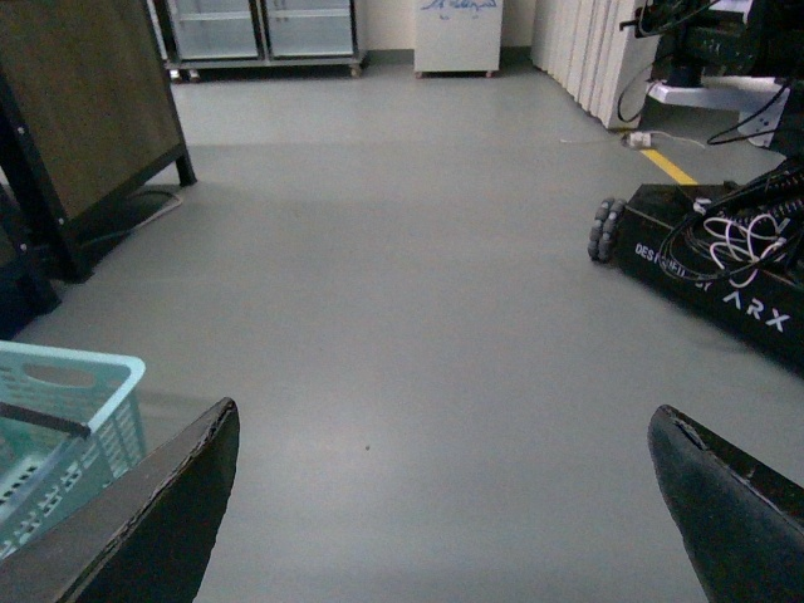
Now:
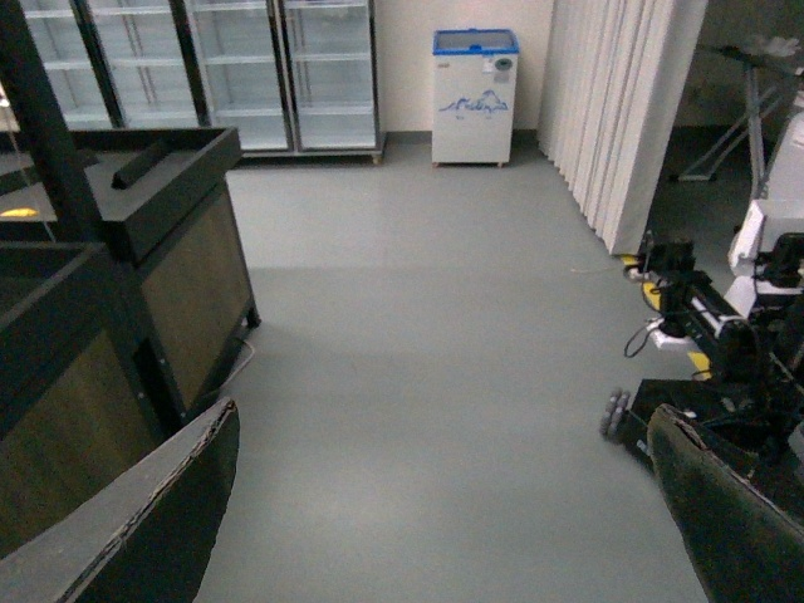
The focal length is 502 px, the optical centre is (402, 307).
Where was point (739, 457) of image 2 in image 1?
on the gripper
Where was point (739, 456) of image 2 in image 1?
on the gripper
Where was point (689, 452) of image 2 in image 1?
on the gripper
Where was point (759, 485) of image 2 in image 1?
on the gripper
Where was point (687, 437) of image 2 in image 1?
on the gripper
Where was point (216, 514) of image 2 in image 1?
on the gripper
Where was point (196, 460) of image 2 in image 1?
on the gripper
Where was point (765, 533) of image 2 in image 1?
on the gripper
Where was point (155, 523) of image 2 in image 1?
on the gripper
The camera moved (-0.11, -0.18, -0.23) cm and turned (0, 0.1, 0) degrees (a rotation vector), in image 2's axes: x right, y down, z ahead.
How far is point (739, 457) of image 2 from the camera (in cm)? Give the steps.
In image 1: it moves with the camera, so can't triangulate
Estimated depth: about 8.1 cm
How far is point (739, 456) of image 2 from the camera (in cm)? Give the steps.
In image 1: it moves with the camera, so can't triangulate
Estimated depth: about 8.1 cm
